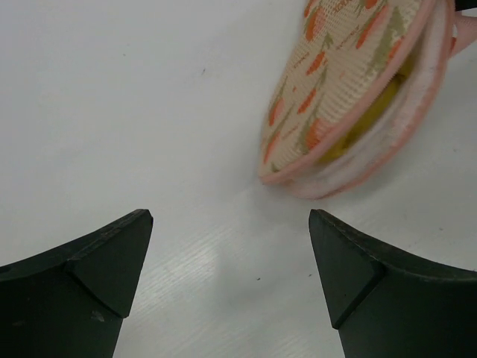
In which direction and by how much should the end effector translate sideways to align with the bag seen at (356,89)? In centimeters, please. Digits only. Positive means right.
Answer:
7.5
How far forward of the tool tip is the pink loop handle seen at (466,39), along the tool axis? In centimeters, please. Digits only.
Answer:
9.8
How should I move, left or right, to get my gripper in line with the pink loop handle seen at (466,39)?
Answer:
right
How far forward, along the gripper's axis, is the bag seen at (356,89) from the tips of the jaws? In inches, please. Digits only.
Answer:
2.8
